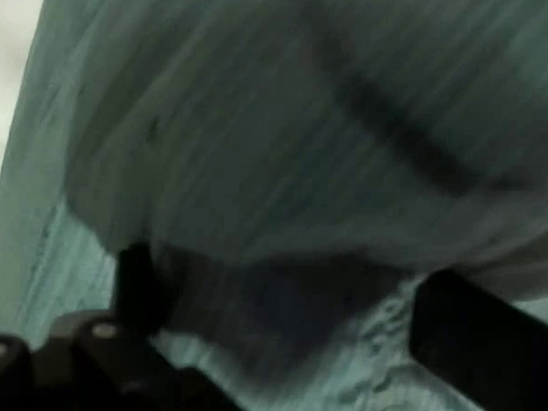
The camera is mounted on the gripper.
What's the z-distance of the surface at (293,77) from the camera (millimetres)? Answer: The surface at (293,77) sits about 135 mm away.
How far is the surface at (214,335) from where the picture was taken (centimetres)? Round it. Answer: Maybe 14 cm.
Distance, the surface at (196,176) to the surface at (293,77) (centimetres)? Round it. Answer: They're about 3 cm apart.
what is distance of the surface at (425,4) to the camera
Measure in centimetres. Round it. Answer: Somewhere near 13 cm.
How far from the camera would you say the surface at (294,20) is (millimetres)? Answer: Somewhere near 137 mm.
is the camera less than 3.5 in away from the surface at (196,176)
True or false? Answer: false
